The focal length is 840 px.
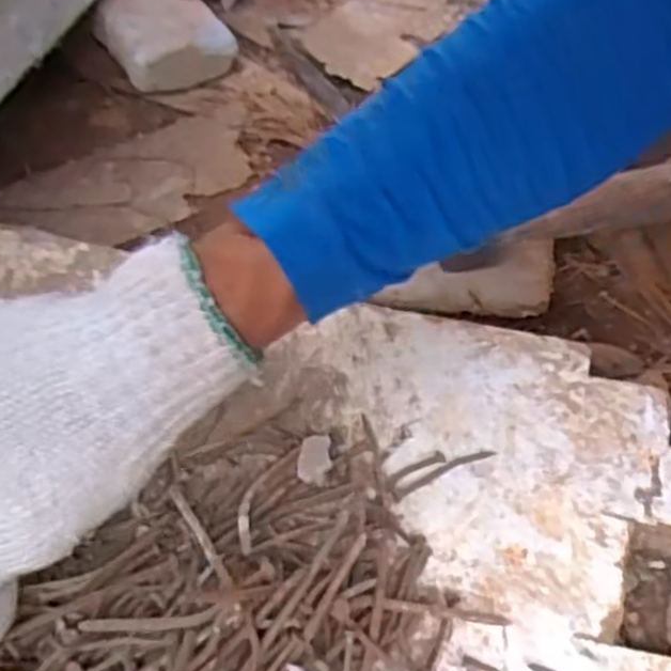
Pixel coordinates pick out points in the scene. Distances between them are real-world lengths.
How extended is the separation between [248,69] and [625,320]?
0.338m

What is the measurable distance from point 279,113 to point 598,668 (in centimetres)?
43.7

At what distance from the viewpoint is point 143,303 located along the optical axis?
27.0 centimetres

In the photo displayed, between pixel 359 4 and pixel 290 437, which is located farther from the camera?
pixel 359 4

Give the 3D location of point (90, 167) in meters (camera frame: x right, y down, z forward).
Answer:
(-0.159, -0.110, 0.570)

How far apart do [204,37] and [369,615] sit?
0.437 metres

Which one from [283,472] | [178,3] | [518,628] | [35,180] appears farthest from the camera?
[178,3]

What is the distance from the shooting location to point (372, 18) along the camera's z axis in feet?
2.245

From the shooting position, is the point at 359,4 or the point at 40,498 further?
the point at 359,4

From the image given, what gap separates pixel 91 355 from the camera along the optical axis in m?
0.266

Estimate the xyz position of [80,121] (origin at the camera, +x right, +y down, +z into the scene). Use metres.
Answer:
(-0.178, -0.150, 0.614)

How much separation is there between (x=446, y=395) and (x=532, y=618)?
0.111 metres

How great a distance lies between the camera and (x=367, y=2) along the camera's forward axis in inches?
27.67

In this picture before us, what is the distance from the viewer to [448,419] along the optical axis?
0.388 metres

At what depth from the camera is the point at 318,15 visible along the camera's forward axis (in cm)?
69.7

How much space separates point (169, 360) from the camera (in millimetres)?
265

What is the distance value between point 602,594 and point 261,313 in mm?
182

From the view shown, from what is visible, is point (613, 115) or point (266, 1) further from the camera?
point (266, 1)

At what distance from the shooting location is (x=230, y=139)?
0.598 meters

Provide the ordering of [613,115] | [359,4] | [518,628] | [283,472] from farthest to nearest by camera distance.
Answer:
1. [359,4]
2. [283,472]
3. [518,628]
4. [613,115]

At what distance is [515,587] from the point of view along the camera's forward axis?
33.7 centimetres

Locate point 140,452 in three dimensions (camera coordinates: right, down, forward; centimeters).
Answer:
(-6.1, 3.7, 27.1)

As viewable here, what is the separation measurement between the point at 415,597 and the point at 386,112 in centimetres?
18.8
